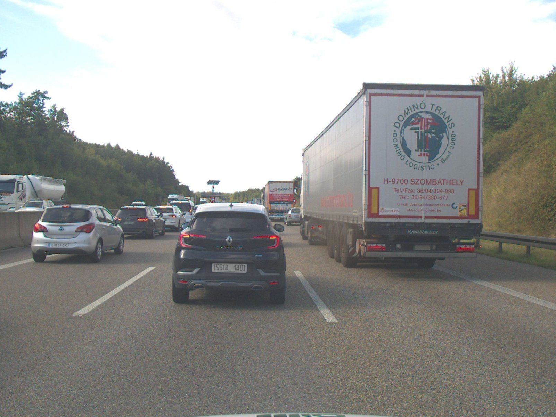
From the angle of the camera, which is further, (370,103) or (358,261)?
(358,261)

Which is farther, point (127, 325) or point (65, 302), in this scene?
point (65, 302)

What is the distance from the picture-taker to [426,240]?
42.4 feet

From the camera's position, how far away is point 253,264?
27.5 ft

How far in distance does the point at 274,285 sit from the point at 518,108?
49.9 metres

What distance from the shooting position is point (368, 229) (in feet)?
38.6

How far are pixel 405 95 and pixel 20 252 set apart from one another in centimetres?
1254

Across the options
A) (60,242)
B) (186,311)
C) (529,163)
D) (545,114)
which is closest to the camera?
(186,311)

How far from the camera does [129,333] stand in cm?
680

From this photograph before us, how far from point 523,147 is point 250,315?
117 ft

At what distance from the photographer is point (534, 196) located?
83.6 feet

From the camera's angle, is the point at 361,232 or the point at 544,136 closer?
the point at 361,232

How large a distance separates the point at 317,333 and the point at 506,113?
1997 inches

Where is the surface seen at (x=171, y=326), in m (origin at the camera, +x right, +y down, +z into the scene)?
(-1.37, 1.44, 7.19)

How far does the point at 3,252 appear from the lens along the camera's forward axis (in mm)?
17692

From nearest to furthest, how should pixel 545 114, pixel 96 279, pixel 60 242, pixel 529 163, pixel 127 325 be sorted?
pixel 127 325 < pixel 96 279 < pixel 60 242 < pixel 529 163 < pixel 545 114

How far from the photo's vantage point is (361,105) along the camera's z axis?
11.8 meters

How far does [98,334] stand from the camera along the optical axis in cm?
670

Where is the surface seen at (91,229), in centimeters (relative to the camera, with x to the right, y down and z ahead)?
(-480, 53, 1441)

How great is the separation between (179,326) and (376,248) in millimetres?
5809

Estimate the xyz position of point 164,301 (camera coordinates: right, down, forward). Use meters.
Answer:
(-1.82, 1.43, 9.01)

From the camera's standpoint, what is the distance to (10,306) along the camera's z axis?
8423mm

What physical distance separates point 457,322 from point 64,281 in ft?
24.7
